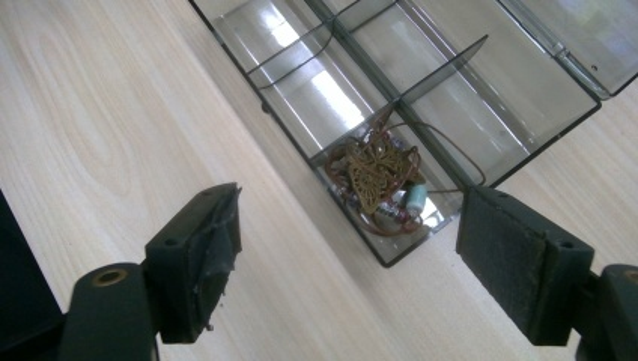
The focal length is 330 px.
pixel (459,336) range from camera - 17 cm
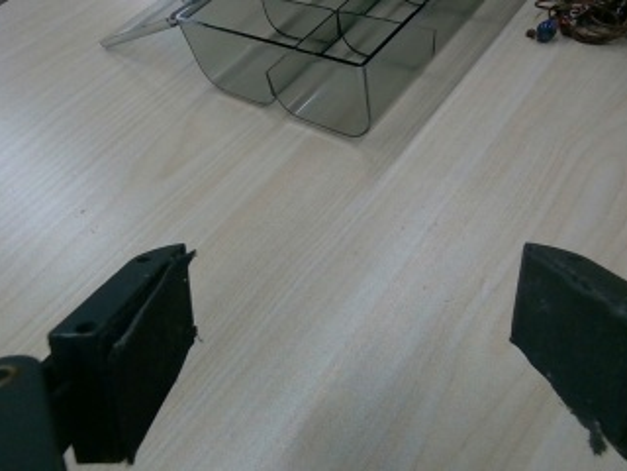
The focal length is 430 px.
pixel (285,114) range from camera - 24 cm
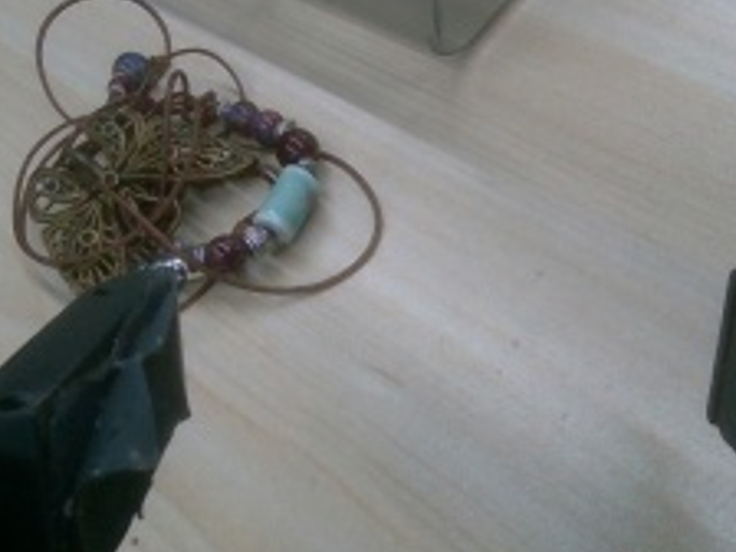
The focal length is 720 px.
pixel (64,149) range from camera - 16 cm
